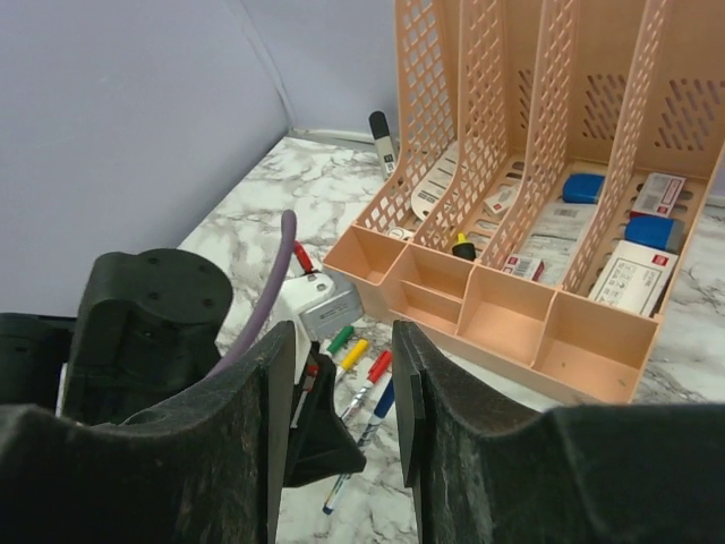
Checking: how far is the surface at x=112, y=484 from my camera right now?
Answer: 44 mm
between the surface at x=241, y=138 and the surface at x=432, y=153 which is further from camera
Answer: the surface at x=241, y=138
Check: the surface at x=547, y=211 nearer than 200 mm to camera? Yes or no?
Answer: no
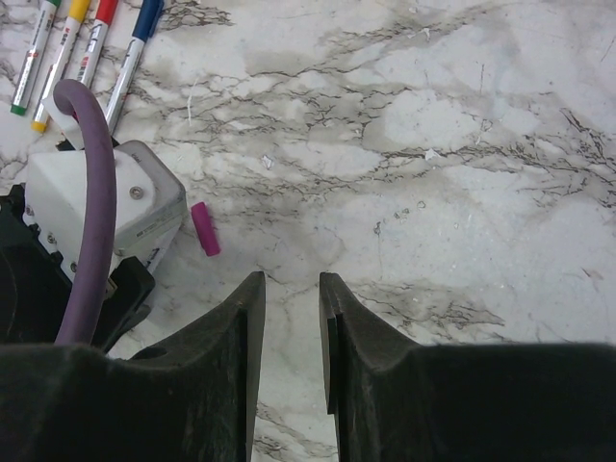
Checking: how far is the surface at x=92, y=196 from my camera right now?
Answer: 108 mm
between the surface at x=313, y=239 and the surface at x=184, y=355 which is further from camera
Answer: the surface at x=313, y=239
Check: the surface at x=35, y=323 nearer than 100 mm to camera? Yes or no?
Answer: no
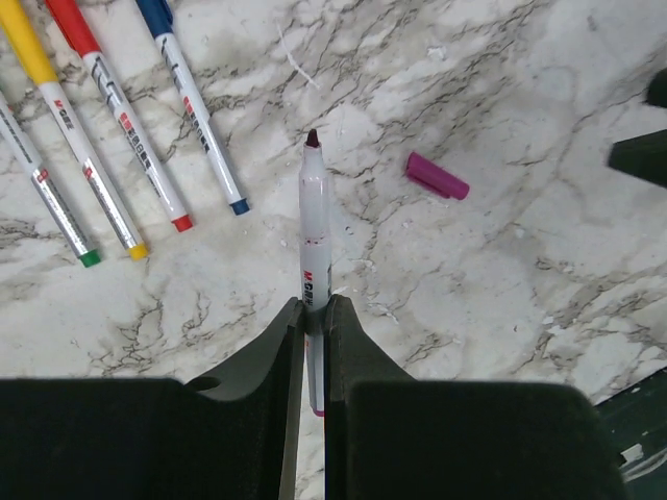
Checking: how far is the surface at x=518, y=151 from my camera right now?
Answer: 254 mm
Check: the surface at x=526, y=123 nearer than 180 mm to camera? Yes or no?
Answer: no
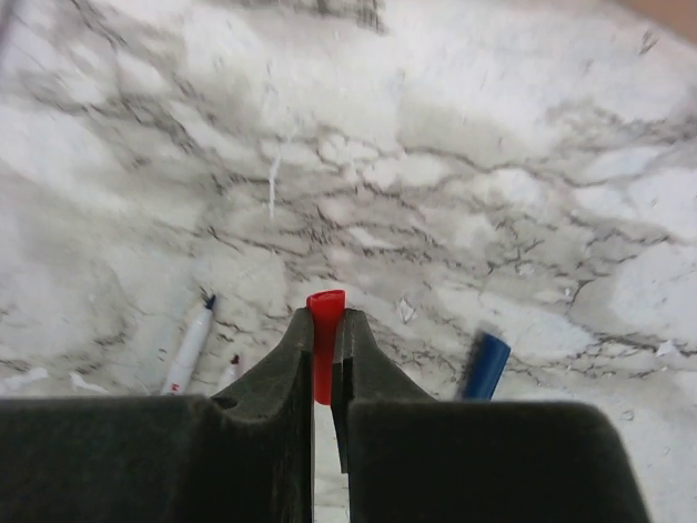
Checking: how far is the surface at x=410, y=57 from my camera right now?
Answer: 172 mm
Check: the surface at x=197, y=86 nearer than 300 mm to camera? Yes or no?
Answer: yes
